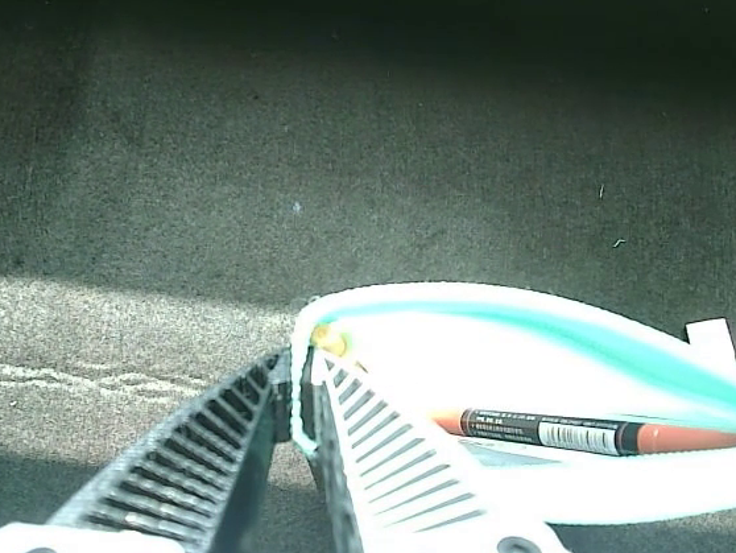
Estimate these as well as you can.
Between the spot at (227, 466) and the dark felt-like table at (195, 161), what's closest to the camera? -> The spot at (227, 466).
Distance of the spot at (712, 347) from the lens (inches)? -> 11.0 in.
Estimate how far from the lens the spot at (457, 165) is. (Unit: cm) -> 27.4 cm.
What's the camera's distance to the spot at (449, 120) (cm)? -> 27.4 cm.
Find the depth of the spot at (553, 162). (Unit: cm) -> 27.7 cm.
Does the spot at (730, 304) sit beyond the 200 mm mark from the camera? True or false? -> True.
